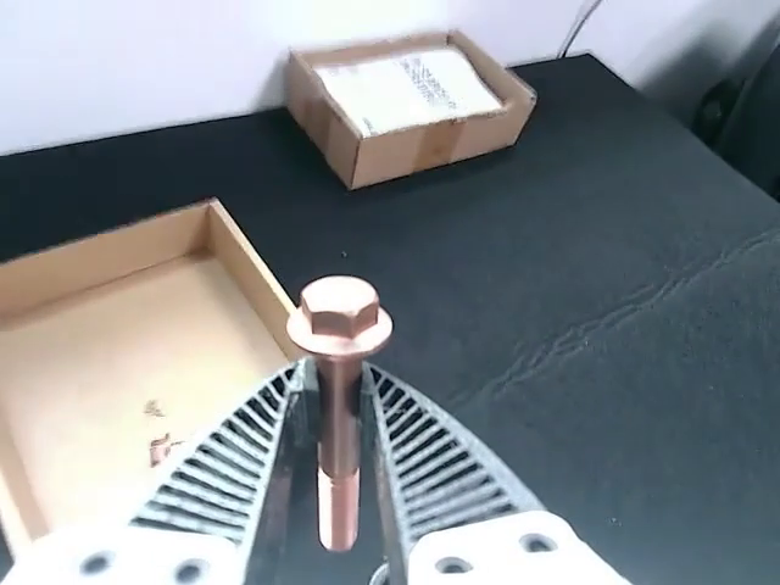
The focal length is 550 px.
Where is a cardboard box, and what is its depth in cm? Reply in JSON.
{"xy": [374, 159], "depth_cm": 44.5}
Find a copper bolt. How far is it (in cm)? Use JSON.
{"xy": [339, 323], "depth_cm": 10.9}
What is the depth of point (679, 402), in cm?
40.3
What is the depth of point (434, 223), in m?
0.46
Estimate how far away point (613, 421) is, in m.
0.38
